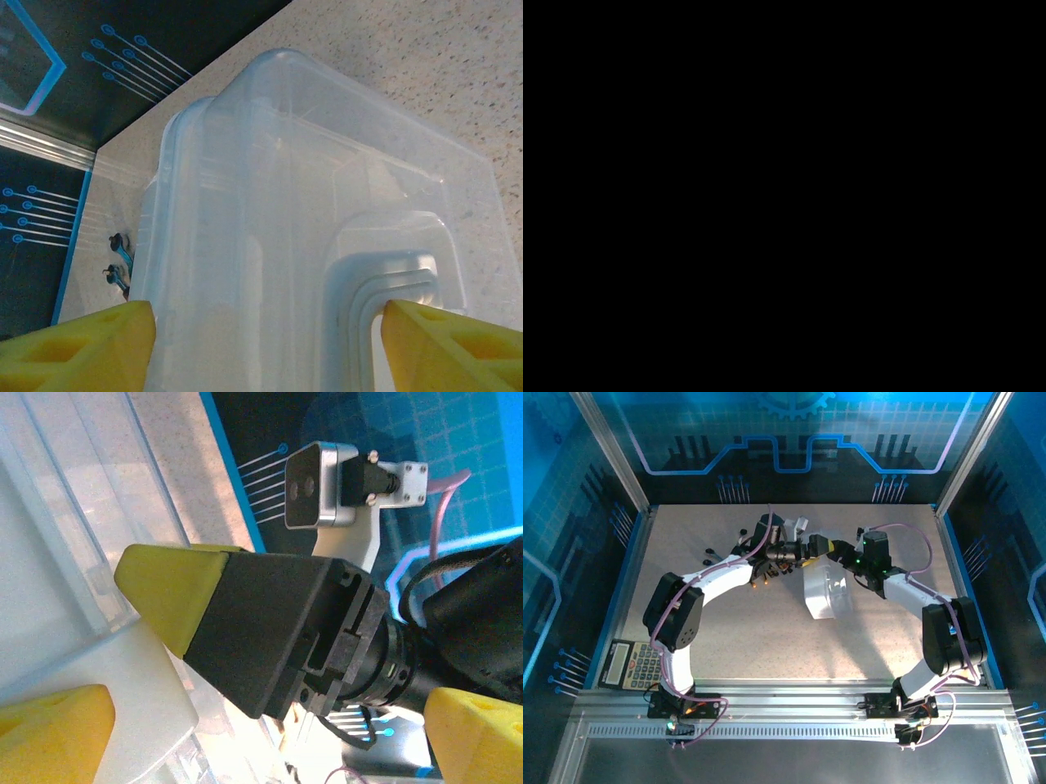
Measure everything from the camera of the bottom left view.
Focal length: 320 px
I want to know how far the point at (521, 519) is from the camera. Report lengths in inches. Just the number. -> 19.0
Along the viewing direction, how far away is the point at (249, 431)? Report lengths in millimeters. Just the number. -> 581
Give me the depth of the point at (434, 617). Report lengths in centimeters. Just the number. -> 16.5
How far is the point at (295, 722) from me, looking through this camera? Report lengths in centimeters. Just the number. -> 57.7
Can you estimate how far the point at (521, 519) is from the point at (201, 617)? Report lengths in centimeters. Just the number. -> 58.0
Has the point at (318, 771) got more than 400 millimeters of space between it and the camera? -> yes
